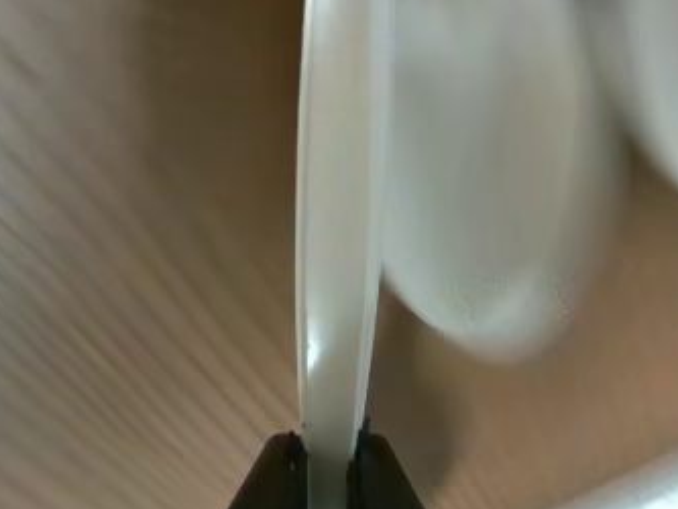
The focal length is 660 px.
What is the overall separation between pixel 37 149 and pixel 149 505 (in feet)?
0.283

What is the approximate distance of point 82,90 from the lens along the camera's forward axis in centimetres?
8.4

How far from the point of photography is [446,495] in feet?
0.539

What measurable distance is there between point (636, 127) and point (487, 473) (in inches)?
3.67

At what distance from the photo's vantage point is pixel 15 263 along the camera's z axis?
3.82 inches

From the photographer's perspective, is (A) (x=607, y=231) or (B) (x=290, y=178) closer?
(B) (x=290, y=178)

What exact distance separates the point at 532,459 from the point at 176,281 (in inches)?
4.08

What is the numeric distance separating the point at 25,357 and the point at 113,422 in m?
0.022

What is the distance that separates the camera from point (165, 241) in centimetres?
10.1

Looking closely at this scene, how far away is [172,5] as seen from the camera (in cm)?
8.0

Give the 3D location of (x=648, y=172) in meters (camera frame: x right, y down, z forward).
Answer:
(0.053, -0.014, 0.115)

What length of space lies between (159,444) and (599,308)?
3.60 inches

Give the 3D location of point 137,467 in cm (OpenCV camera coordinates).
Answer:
(-4.0, 4.2, 13.2)

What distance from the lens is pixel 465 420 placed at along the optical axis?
0.482 feet

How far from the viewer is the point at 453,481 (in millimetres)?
161

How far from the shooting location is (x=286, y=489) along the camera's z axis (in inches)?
2.91

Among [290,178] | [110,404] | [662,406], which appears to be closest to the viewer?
[290,178]

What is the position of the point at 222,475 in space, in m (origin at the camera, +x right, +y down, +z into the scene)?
(-0.025, 0.047, 0.140)

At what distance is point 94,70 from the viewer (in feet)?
0.270

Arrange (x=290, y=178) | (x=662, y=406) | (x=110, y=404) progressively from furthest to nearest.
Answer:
(x=662, y=406) → (x=110, y=404) → (x=290, y=178)

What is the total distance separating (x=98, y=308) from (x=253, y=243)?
0.027m

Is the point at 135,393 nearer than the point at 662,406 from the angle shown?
Yes

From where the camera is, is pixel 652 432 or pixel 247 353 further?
pixel 652 432
